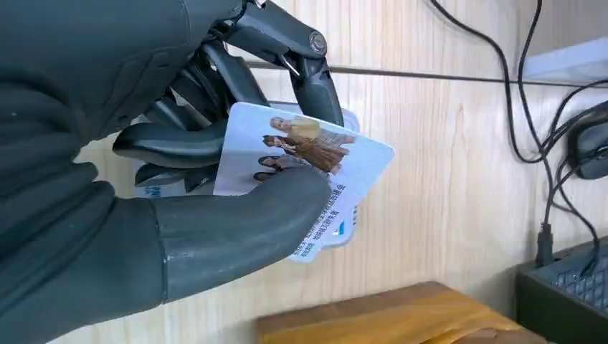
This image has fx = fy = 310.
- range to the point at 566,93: 358 mm.
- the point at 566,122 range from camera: 353 mm.
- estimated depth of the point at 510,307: 351 mm.
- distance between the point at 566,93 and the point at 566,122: 35 mm.
